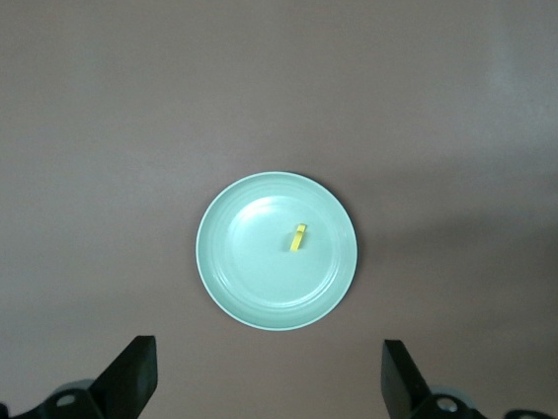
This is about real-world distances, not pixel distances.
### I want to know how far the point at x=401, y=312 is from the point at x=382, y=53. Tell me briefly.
Roughly 32.8 cm in a straight line.

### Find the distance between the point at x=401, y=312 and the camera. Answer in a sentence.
I'd estimate 49.0 cm.

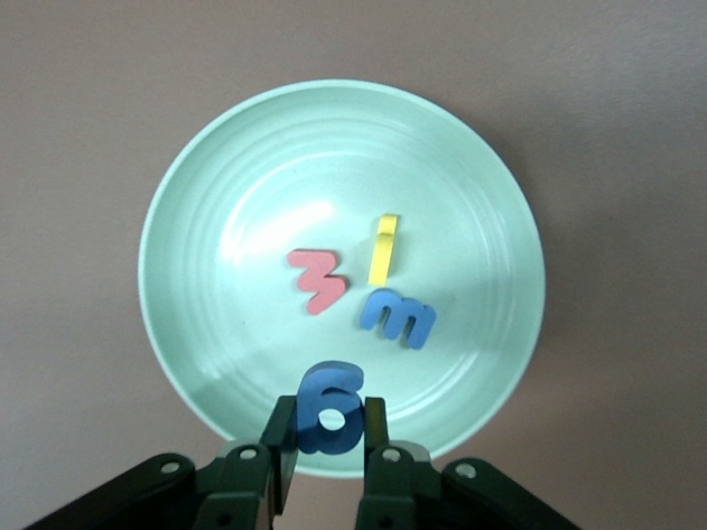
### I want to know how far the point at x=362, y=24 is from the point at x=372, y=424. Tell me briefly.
Roughly 18.5 cm in a straight line.

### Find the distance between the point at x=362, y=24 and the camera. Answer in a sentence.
I'd estimate 21.3 cm.

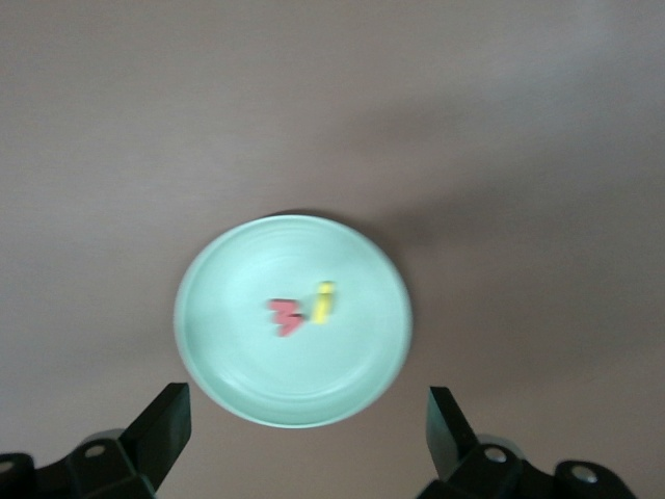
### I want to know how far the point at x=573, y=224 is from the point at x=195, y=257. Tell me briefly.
Roughly 33.8 cm in a straight line.

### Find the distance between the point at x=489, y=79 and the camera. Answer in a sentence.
I'd estimate 32.7 cm.

